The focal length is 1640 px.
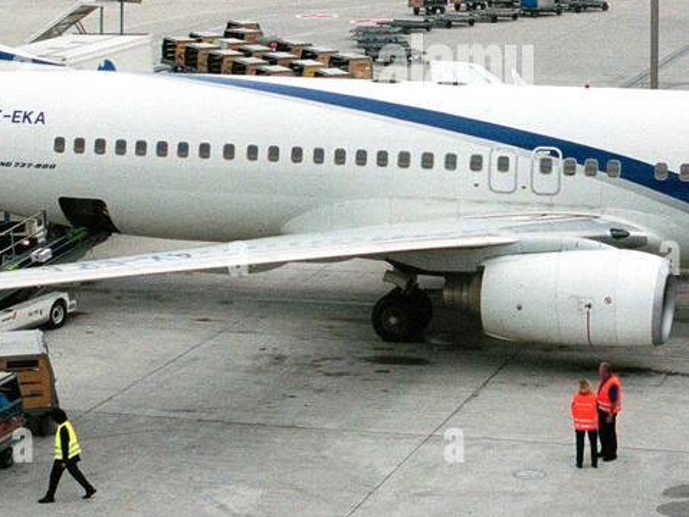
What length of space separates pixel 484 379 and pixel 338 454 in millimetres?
4080

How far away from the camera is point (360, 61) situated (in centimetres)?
4626

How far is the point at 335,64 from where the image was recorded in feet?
153

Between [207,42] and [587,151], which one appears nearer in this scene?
[587,151]

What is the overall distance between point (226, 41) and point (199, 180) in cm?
2057

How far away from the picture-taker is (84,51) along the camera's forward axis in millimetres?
40829

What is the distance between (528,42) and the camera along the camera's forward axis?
2372 inches

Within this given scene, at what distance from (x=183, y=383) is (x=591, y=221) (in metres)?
7.37

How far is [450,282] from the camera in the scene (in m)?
27.7

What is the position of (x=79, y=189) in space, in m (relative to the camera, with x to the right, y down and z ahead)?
(-4.93, -1.30, 31.03)

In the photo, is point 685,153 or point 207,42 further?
point 207,42

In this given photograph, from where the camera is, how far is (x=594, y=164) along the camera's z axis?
92.8 feet

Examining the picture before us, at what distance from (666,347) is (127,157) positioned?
10427mm

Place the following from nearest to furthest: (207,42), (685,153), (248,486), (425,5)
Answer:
1. (248,486)
2. (685,153)
3. (207,42)
4. (425,5)

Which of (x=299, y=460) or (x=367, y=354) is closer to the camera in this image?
(x=299, y=460)

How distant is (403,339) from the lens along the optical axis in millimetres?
28577

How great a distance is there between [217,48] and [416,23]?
616 inches

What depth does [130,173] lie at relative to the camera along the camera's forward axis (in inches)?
1204

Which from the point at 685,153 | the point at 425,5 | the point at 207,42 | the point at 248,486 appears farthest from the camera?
the point at 425,5

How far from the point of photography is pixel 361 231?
28.3 meters

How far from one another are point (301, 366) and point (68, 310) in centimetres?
543

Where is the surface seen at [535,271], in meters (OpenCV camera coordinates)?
(3.06, 0.21, 26.20)

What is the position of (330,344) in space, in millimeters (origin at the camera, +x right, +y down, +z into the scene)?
(-237, 1481, 28560)
